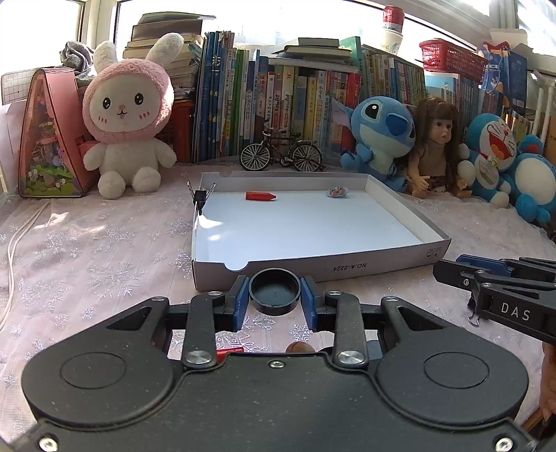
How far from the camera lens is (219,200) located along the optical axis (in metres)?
0.38

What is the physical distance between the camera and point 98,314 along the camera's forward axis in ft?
0.58

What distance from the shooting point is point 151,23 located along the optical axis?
39.2 cm

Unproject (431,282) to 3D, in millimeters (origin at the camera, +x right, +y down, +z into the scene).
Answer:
(180, 73, 256)

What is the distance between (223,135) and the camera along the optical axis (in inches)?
20.97

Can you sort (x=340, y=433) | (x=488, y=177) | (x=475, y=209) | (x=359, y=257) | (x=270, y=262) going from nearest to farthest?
(x=340, y=433), (x=270, y=262), (x=359, y=257), (x=475, y=209), (x=488, y=177)

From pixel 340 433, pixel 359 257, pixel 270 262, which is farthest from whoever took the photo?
pixel 359 257

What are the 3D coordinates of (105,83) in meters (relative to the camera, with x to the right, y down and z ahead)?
(-0.269, -0.214, 0.303)

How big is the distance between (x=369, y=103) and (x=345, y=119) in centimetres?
6.5

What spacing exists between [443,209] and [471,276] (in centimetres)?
34.7

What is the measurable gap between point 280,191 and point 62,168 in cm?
40.9

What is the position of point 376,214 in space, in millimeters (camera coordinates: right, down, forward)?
(159, -8, 389)

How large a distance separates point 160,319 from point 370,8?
906 mm

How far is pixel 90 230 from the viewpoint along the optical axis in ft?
0.93

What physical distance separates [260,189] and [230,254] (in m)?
0.18

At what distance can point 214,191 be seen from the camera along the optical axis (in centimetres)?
40.9

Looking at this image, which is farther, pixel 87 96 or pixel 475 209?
pixel 475 209

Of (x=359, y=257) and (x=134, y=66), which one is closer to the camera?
(x=359, y=257)

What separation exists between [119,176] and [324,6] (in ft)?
2.38

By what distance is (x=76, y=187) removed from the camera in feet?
1.20

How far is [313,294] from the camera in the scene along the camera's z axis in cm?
11.3

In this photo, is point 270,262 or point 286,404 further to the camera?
point 270,262

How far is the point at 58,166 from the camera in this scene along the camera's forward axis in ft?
1.12
